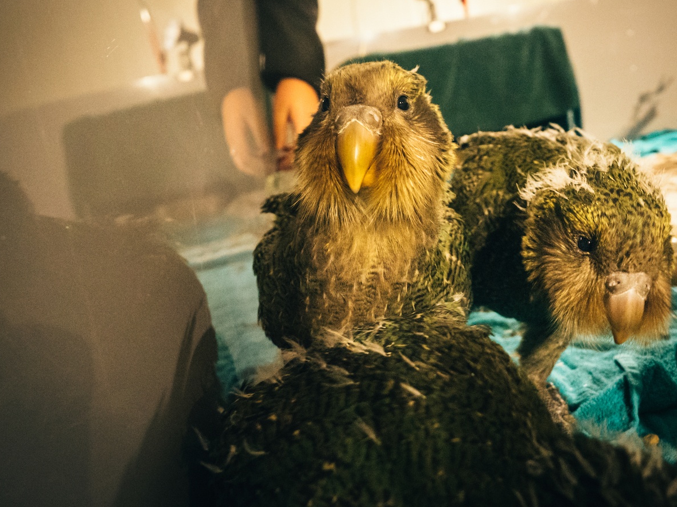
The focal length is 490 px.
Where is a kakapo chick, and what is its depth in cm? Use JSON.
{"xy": [364, 211], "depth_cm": 36.5}
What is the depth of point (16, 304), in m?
0.259
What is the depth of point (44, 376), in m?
0.268
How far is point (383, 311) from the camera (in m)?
0.370
